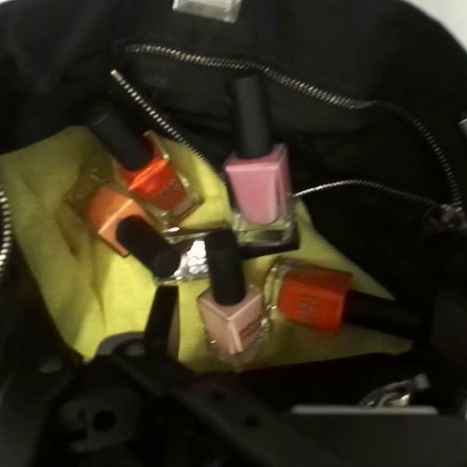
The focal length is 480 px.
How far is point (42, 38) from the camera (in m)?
0.146
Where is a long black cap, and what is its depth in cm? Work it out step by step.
Pixel: (125, 143)
Endpoints: (93, 108), (145, 166)
Span in pixels = sqrt((145 - 93)^2 + (166 - 108)^2) = 78 px
True span: about 3.6 cm
Distance from the camera = focal length * true span / span in pixels = 480 * 3.6 / 78 = 22.2 cm
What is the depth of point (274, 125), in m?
0.217
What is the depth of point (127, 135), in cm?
21.2
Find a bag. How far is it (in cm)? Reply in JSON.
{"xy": [421, 209], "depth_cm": 23.7}
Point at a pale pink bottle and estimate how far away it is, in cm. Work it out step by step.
Pixel: (257, 172)
Endpoints: (226, 164), (287, 157)
Span in pixels = sqrt((287 - 226)^2 + (164 - 157)^2) = 61 px
True span: about 2.8 cm
Distance from the camera = focal length * true span / span in pixels = 480 * 2.8 / 61 = 22.0 cm
